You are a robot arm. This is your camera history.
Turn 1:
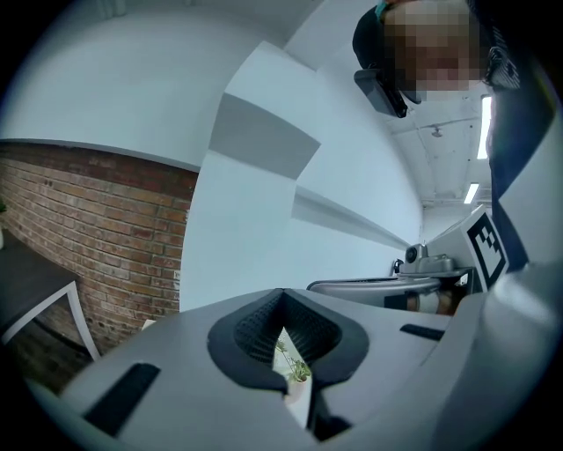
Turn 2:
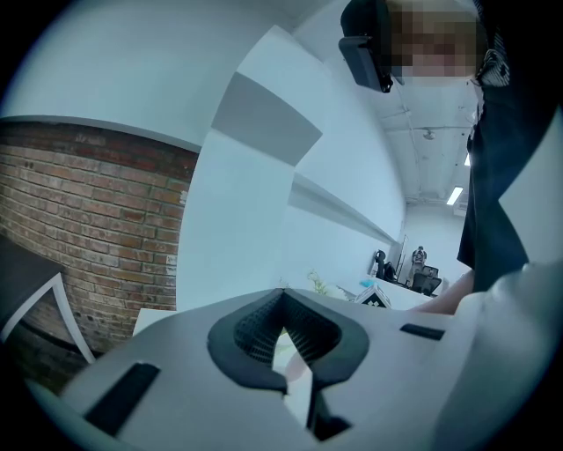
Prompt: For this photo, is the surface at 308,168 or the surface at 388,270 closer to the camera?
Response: surface at 308,168

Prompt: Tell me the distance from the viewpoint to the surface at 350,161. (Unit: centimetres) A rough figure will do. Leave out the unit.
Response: 95

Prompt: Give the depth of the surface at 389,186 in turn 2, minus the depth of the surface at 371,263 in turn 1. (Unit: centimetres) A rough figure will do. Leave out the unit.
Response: 36

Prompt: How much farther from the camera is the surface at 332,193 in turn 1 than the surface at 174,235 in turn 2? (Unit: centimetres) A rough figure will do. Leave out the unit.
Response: 23

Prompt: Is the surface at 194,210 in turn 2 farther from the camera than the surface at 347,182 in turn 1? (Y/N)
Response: N.

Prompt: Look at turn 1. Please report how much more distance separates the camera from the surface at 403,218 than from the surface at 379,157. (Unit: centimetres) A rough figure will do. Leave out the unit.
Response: 41

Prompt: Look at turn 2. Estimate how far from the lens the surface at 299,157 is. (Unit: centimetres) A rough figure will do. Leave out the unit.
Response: 54

